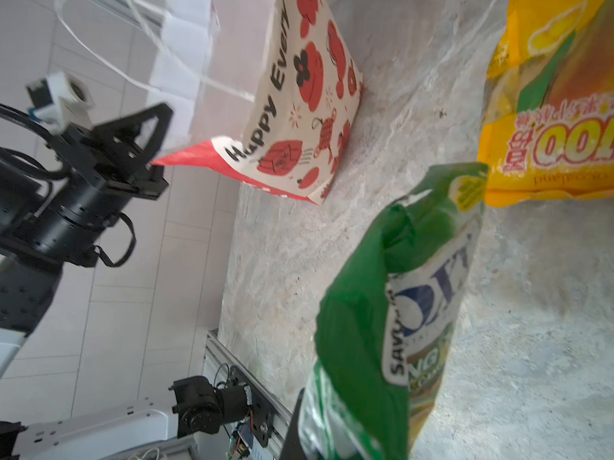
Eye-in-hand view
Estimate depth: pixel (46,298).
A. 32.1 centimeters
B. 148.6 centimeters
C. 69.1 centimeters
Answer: A. 32.1 centimeters
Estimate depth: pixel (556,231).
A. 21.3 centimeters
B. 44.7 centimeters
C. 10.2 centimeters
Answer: A. 21.3 centimeters
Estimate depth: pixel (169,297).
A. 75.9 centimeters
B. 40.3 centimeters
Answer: A. 75.9 centimeters
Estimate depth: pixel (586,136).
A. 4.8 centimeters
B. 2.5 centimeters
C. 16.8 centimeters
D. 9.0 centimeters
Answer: C. 16.8 centimeters
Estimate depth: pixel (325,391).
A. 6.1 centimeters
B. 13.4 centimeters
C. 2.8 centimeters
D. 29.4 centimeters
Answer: A. 6.1 centimeters
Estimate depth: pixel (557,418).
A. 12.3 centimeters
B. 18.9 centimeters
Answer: B. 18.9 centimeters
